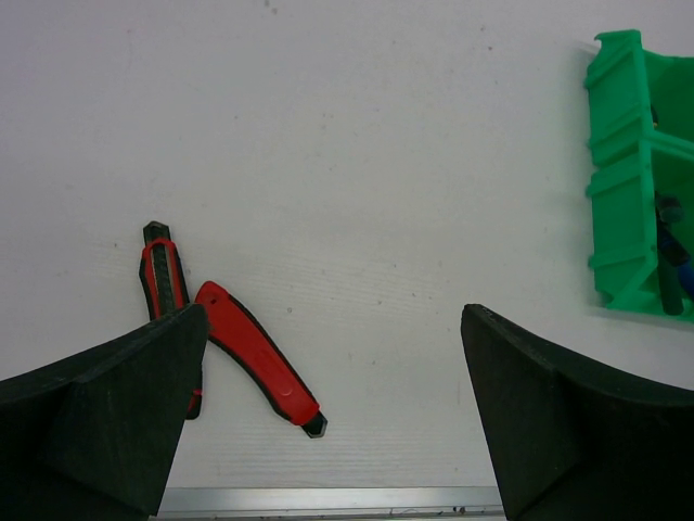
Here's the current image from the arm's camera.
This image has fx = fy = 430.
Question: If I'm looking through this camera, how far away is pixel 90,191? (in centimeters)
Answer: Close to 34.6 cm.

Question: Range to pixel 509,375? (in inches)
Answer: Roughly 4.2 in.

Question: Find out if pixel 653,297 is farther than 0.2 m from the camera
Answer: Yes.

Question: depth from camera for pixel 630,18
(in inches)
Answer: I'd say 23.4 in.

